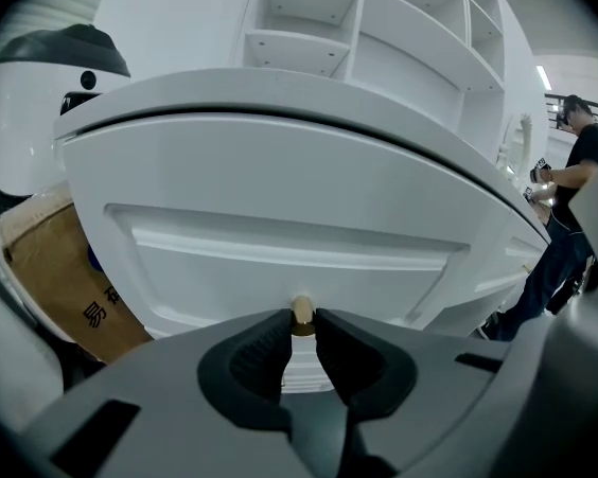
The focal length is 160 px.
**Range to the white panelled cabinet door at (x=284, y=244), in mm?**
It's 113 mm away.

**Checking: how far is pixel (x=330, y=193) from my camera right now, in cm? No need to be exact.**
The depth is 10 cm.

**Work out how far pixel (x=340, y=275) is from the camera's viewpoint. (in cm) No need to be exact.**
It's about 12 cm away.

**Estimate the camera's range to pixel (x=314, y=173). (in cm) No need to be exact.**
Close to 9 cm.

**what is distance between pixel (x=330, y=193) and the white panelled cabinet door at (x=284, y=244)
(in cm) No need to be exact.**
Looks like 5 cm.

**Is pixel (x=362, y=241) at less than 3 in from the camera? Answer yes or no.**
no

